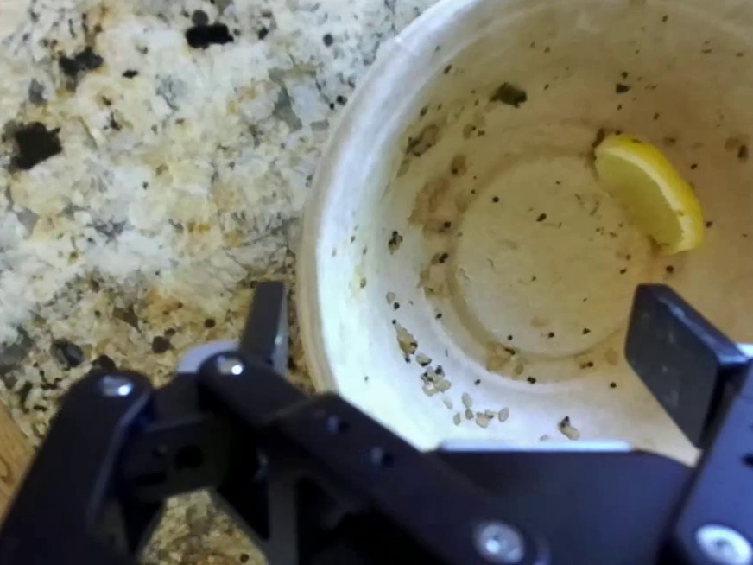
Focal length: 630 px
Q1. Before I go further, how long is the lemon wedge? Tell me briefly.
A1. I'd guess 5.5cm.

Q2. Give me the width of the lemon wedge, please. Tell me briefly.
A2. Looks like 2.5cm.

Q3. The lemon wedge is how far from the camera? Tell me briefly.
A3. Roughly 24.2cm from the viewpoint.

